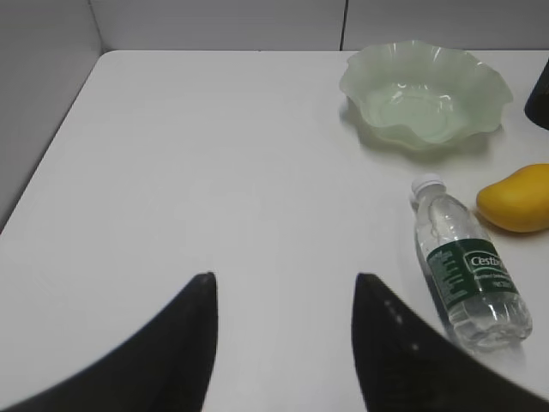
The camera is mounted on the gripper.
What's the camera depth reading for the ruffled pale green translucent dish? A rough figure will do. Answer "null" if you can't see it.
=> 24 in.
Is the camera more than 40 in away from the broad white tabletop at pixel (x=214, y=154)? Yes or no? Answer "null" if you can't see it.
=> No.
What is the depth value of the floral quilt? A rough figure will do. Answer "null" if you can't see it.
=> null
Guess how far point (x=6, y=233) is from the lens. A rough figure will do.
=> 17 in.
